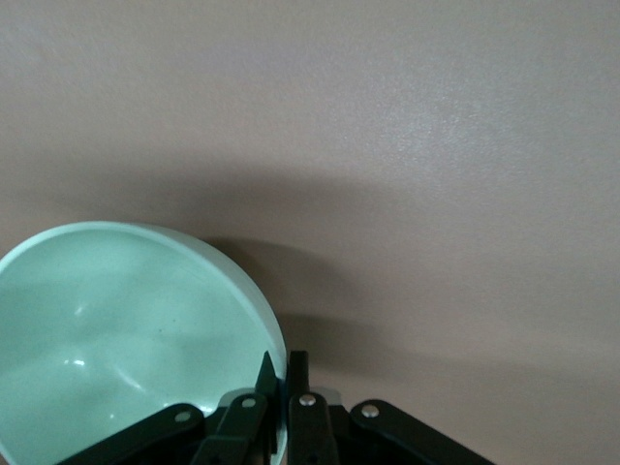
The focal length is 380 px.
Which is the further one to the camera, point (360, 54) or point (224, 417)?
point (360, 54)

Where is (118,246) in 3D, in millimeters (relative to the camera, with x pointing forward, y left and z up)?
(165, 85, -6)

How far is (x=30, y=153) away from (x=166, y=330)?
111mm

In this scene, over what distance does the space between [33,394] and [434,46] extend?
0.233 m

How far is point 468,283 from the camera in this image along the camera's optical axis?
0.180 metres

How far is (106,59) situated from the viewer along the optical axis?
0.568ft

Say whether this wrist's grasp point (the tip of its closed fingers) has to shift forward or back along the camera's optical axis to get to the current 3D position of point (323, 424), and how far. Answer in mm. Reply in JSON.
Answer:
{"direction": "back", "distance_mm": 61}

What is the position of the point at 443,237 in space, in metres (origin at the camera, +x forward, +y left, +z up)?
(0.177, -0.062, -0.002)

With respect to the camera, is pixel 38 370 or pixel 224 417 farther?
pixel 38 370

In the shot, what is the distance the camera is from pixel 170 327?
186 mm

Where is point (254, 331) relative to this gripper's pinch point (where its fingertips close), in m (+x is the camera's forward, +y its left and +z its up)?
(0.012, 0.016, 0.014)

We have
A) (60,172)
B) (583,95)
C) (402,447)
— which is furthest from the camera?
(60,172)

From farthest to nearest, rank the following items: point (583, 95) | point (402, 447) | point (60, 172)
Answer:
point (60, 172), point (583, 95), point (402, 447)

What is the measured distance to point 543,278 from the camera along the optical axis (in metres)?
0.177

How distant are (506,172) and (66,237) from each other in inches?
7.42

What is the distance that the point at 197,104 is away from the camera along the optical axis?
174 mm

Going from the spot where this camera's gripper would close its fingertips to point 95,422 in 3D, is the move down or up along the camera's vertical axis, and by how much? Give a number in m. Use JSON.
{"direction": "down", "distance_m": 0.030}

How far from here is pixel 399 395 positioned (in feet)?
0.636

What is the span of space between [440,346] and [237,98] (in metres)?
0.155

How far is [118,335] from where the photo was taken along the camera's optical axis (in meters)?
0.186

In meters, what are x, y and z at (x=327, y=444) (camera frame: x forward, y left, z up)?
(0.090, -0.004, -0.051)

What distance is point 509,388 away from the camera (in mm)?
189

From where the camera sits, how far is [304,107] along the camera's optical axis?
17.0 cm

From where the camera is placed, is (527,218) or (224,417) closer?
(224,417)

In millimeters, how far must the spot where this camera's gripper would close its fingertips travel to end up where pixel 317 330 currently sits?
32

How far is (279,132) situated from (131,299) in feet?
0.354

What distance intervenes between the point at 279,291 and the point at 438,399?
10.0 cm
